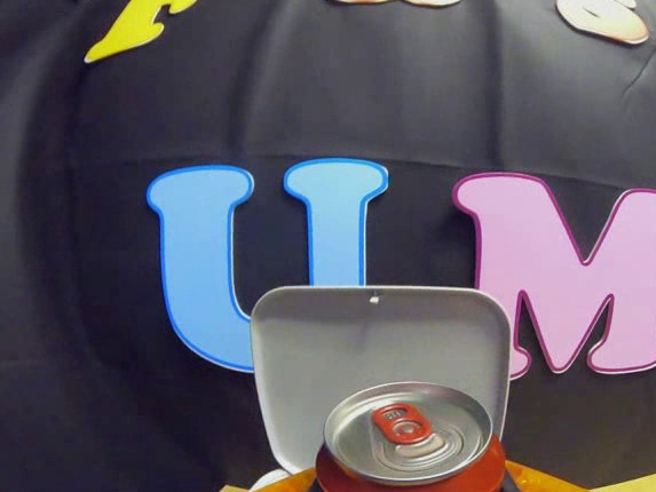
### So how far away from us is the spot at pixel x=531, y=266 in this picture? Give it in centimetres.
40.5

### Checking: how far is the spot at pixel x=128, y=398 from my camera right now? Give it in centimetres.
52.4

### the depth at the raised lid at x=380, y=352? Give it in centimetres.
23.6

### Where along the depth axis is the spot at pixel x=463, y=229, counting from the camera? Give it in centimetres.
43.0

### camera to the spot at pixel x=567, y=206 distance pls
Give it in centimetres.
39.7

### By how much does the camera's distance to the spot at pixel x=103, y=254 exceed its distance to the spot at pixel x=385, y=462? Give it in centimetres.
43.3

